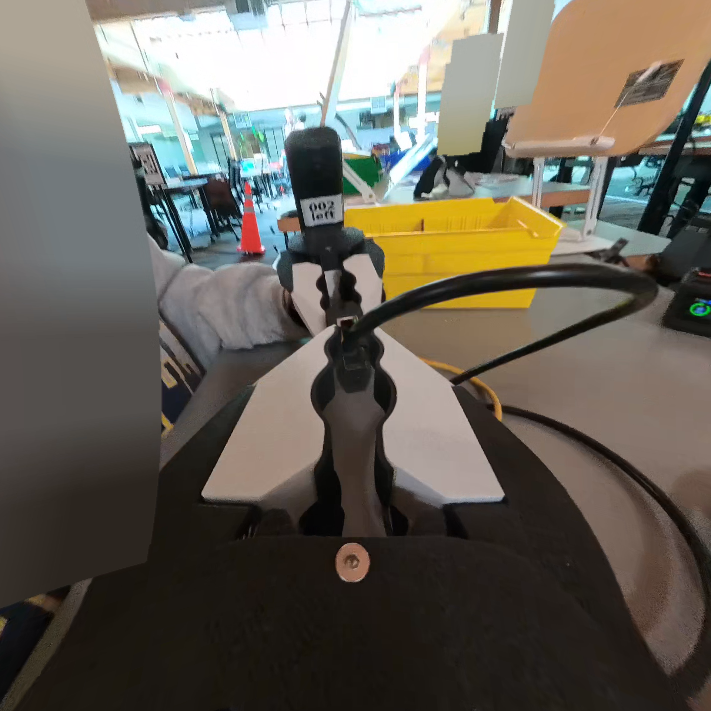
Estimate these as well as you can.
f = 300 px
### The point at (x=604, y=0) vs the point at (x=35, y=692): how much deeper into the scene is the first in m? Number only.
0.428

### 1 metre — is the point at (x=626, y=242) closer than that to the camera?
yes

### Which one is closer to the lens, the point at (x=492, y=156) or the point at (x=342, y=264), in this image?
point at (x=342, y=264)

